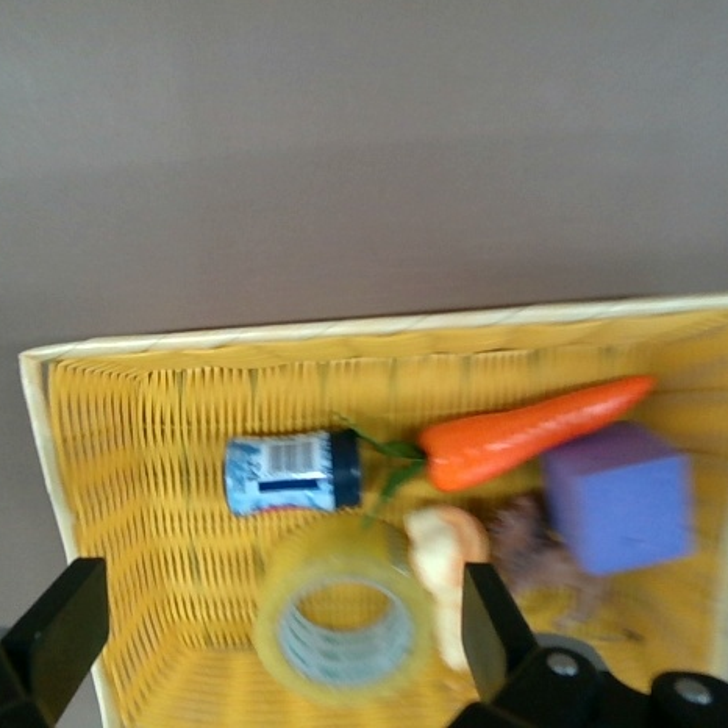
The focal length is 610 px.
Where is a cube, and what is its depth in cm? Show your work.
Position in the image: (616, 481)
Edges: (550, 512), (690, 481)
Apparent size = √((690 − 550)² + (512 − 481)²) = 143 px
Actual size ≈ 7.9 cm
Depth = focal length × actual size ÷ apparent size = 610 × 7.9 ÷ 143 = 33.7 cm
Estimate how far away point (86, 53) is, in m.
0.323
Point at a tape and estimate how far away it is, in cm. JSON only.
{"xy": [342, 627], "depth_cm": 42.4}
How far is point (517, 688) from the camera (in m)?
0.099
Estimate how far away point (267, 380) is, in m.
0.368
